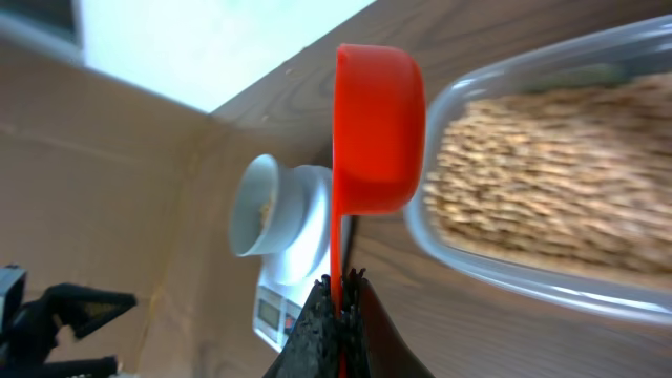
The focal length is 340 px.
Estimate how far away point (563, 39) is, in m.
0.238
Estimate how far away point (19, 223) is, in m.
0.864
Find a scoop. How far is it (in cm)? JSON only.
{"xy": [379, 92], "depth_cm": 9.7}
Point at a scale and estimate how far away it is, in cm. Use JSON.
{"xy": [292, 267], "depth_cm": 37.6}
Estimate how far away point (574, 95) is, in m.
0.174
